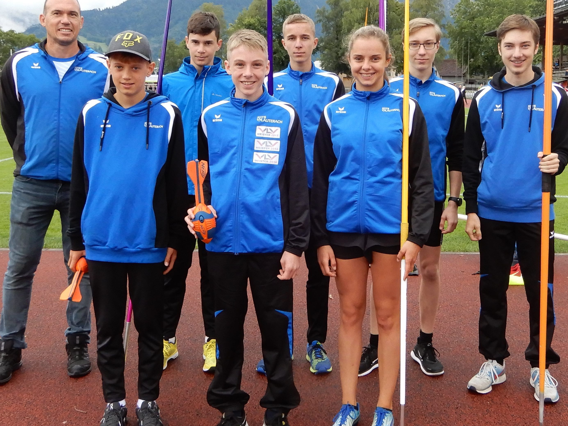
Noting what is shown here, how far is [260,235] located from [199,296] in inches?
100

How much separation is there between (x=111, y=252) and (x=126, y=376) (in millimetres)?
1176

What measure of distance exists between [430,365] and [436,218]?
3.29 feet

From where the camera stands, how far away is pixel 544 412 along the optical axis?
3125 millimetres

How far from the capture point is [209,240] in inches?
110

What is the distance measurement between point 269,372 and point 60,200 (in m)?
1.77

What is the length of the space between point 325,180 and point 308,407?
1381 mm

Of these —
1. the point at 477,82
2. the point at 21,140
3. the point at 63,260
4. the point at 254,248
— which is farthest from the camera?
the point at 477,82

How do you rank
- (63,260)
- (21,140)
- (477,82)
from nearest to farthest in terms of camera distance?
(21,140)
(63,260)
(477,82)

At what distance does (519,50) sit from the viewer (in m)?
3.11

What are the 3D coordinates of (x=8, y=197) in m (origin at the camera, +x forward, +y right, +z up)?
(10.24, -5.30, 0.30)

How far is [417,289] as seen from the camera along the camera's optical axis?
5340mm

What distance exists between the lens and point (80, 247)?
297 cm

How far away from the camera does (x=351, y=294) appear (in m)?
2.92

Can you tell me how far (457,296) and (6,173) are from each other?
11.9m

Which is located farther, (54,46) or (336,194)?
(54,46)

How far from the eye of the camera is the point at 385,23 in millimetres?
3201

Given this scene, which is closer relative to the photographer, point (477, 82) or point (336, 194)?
point (336, 194)

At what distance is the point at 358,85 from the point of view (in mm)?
2908

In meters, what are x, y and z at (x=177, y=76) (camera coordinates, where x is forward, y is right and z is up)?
(3.70, -0.74, 0.95)

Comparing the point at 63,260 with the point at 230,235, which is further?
the point at 63,260

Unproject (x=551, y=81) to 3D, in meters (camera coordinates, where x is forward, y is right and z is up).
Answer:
(2.87, 1.44, 0.71)

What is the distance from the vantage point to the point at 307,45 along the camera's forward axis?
3.73 meters
